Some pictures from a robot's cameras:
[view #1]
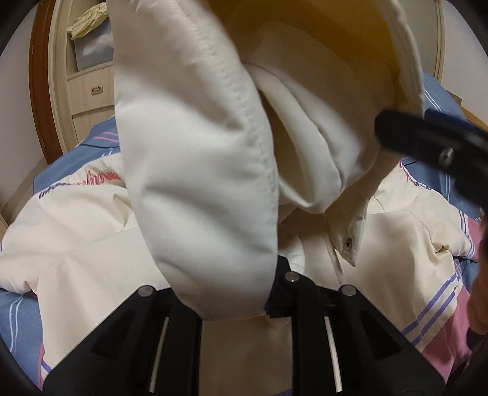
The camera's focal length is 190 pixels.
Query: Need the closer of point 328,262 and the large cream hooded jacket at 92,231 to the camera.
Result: the large cream hooded jacket at 92,231
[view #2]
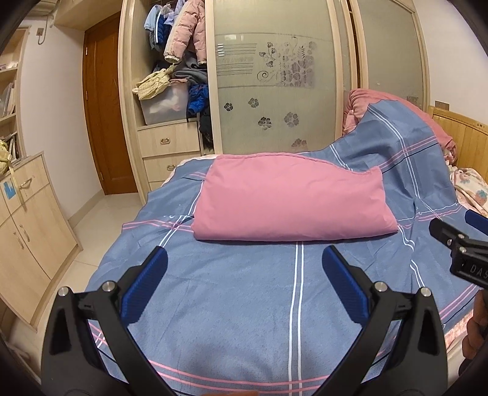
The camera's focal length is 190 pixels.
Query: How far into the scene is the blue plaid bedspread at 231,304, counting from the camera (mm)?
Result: about 275 mm
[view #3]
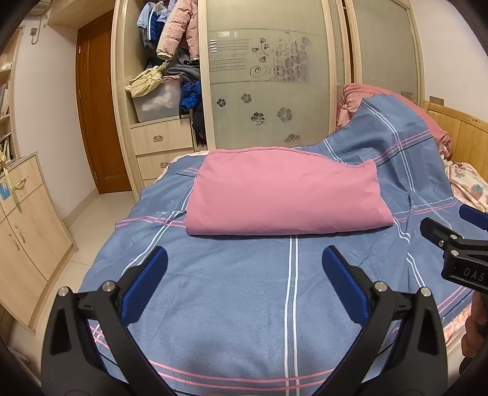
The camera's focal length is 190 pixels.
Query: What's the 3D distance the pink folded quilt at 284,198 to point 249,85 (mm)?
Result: about 833 mm
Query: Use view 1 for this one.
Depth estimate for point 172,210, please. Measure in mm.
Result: about 57 mm
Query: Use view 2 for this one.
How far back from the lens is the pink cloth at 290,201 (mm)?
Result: about 401 mm
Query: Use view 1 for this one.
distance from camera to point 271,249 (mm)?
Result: about 63 mm
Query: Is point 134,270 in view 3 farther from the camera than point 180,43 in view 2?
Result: no
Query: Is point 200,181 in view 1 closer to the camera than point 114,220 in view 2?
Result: yes
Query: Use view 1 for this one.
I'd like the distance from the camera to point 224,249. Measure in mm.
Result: about 59 mm
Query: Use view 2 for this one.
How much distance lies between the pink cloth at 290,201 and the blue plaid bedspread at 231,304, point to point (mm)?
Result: about 243 mm
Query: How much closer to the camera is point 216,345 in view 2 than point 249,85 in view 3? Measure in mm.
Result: 732 mm
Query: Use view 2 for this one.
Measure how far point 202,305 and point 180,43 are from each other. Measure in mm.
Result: about 1256 mm
